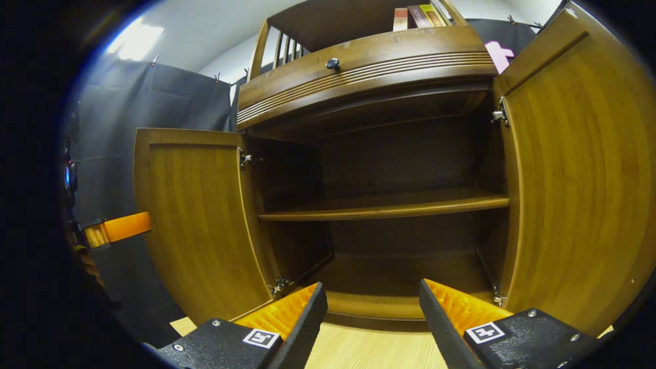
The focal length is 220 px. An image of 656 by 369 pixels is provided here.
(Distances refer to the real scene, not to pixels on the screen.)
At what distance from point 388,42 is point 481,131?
31.6cm

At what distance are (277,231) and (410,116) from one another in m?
0.535

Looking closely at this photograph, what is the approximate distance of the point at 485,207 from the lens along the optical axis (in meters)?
0.272

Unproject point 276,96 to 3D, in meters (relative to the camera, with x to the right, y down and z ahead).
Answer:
(-0.129, -0.235, 0.449)

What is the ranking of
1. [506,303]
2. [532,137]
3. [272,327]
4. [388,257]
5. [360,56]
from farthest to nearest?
1. [388,257]
2. [360,56]
3. [506,303]
4. [532,137]
5. [272,327]

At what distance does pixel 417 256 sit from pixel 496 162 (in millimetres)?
529

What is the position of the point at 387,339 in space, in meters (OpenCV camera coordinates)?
(0.133, 0.468, 0.395)

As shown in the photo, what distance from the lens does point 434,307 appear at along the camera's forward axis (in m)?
0.097

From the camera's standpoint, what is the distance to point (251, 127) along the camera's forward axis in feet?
1.624

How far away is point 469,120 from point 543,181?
0.446 meters

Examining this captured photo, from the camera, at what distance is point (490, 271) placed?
1.201 ft

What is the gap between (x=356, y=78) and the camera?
1.171 feet

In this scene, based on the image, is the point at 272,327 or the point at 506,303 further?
the point at 506,303

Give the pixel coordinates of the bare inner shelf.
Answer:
(382, 206)

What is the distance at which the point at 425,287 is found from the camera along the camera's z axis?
124 mm

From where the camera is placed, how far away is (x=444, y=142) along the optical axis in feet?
2.025

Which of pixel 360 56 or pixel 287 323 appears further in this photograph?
pixel 360 56

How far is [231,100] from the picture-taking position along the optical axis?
53.58 inches
